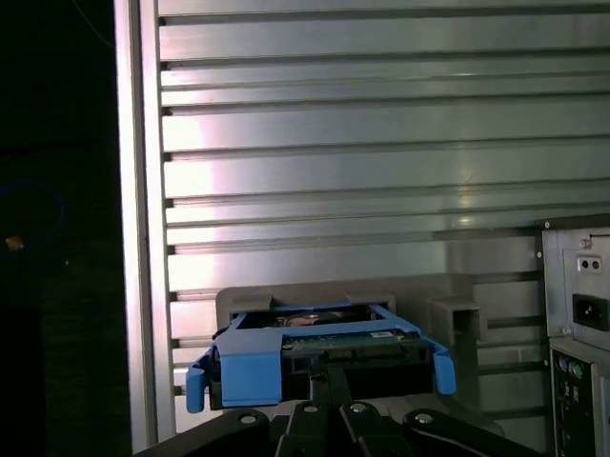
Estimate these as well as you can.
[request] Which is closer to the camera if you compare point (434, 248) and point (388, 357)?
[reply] That's point (388, 357).
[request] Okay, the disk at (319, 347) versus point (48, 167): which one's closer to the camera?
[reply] Looks like the disk at (319, 347).
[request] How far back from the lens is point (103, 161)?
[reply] 1.082m.
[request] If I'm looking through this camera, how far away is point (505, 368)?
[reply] It's about 0.327m away.
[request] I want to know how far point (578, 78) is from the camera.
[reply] About 0.337m.
